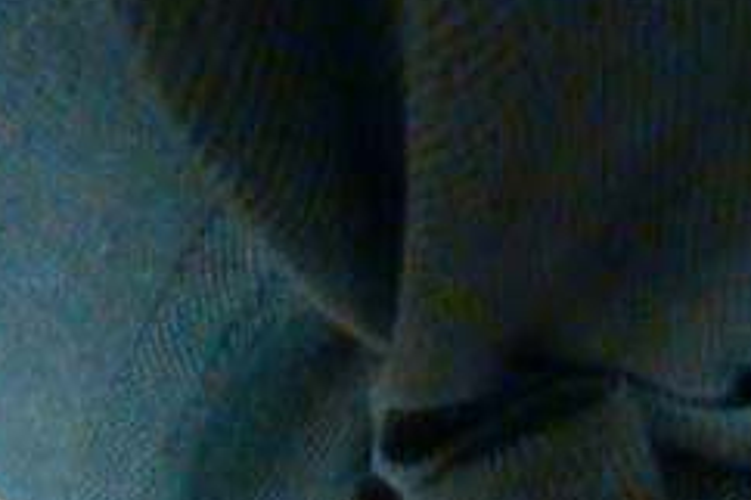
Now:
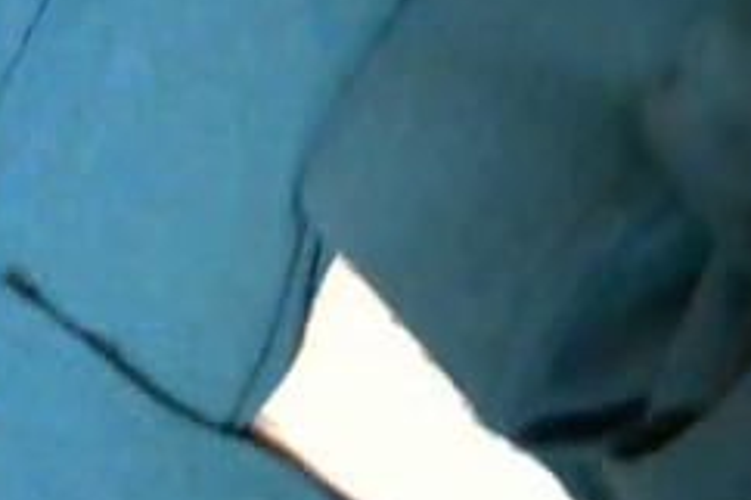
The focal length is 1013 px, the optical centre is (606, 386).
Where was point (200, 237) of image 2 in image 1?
out of view
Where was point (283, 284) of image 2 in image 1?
out of view
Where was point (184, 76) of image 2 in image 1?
out of view
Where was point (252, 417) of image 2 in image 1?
out of view
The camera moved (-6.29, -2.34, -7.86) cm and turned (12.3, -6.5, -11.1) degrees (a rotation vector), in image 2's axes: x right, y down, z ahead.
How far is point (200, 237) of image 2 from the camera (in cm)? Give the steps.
Match in image 1: out of view, so can't triangulate
Estimated depth ≈ 21.7 cm
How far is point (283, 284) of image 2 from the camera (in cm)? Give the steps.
Match in image 1: out of view, so can't triangulate
Estimated depth ≈ 21.6 cm
